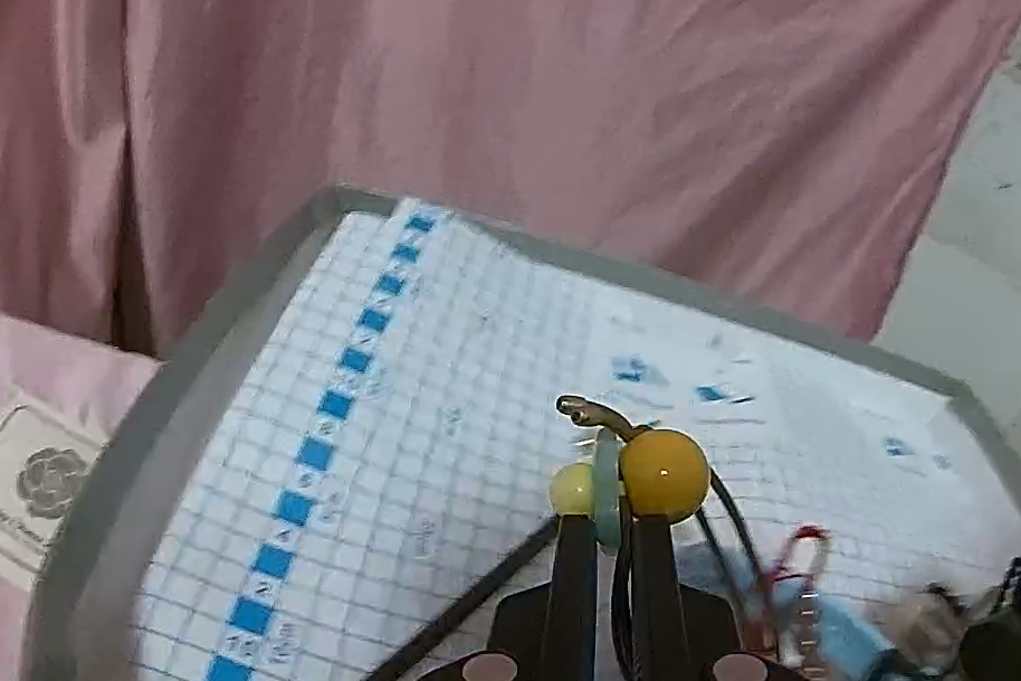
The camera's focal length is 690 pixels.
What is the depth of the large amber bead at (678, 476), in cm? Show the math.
Actual size ~ 1.6 cm
Edges: (623, 476), (711, 476)
Size in the image = 711 - 623 = 88 px
Depth = focal length * actual size / size in the image = 690 * 1.6 / 88 = 12.5 cm
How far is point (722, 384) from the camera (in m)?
0.31
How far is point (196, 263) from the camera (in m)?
0.65
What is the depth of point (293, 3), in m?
0.57
